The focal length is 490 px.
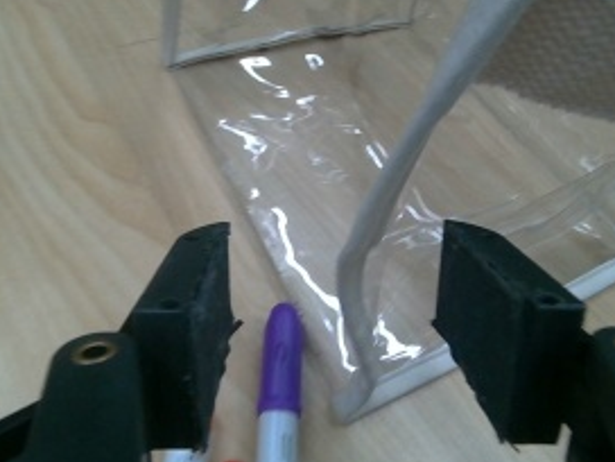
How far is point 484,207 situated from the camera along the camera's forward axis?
0.278 m

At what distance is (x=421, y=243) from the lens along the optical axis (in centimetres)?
25.5

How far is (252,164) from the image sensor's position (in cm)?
27.3

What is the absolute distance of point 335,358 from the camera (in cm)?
21.2

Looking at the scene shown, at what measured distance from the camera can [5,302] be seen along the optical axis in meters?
0.205

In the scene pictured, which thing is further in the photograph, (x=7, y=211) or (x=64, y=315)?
(x=7, y=211)

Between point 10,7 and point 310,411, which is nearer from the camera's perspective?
point 310,411

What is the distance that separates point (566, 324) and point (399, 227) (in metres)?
0.191

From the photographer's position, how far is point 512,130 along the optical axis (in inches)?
12.81

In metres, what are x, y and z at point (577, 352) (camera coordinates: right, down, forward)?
(0.039, 0.018, 0.072)

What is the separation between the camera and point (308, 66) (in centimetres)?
33.5

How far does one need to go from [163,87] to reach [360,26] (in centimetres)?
16.4

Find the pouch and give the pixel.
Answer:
[405, 204]

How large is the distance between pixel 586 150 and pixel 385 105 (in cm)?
13.5

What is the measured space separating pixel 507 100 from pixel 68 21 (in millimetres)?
308

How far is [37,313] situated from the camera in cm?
20.4

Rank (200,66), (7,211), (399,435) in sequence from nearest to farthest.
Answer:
(399,435)
(7,211)
(200,66)

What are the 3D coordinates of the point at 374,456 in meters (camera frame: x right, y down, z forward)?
(0.026, 0.087, 0.191)
